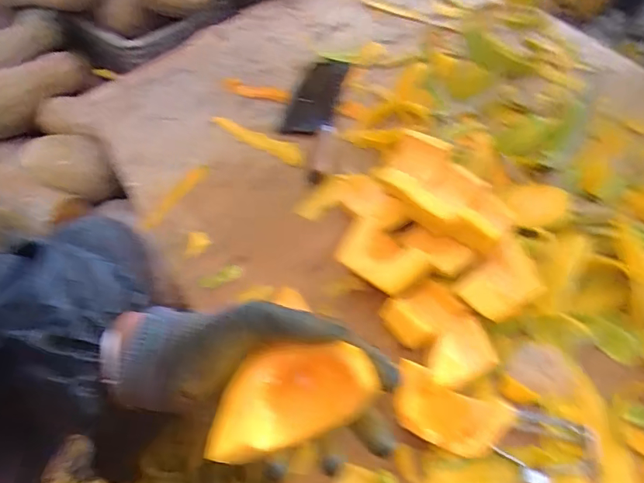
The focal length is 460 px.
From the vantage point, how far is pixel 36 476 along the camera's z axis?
0.405m

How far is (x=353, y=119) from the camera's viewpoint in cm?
66.3

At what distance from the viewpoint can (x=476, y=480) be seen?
396mm

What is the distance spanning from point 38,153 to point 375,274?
0.675 m

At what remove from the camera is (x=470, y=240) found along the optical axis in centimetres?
48.8

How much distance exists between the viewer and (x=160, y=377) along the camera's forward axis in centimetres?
30.1

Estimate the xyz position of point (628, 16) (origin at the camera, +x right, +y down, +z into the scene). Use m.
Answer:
(0.763, -0.560, 1.143)

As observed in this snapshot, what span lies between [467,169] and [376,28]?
0.334m

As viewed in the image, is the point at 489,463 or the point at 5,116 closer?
the point at 489,463

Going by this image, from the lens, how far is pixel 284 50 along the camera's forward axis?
0.729 metres

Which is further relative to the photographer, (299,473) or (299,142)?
(299,142)

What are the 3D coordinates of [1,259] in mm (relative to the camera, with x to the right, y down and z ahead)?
(-224, 13, 321)

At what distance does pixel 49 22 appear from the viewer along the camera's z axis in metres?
0.827

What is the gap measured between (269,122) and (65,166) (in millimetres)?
376

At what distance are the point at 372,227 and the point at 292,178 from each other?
5.69 inches

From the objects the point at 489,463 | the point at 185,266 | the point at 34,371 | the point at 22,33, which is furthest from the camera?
the point at 22,33

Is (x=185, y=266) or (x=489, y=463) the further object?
(x=185, y=266)

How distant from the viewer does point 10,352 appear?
29.4 centimetres

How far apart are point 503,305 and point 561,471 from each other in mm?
150

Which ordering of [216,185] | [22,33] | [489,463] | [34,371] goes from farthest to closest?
1. [22,33]
2. [216,185]
3. [489,463]
4. [34,371]

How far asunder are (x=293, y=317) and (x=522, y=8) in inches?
29.28

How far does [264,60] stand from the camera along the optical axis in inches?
28.55

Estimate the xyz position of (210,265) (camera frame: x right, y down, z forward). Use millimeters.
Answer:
(-131, 28, 540)
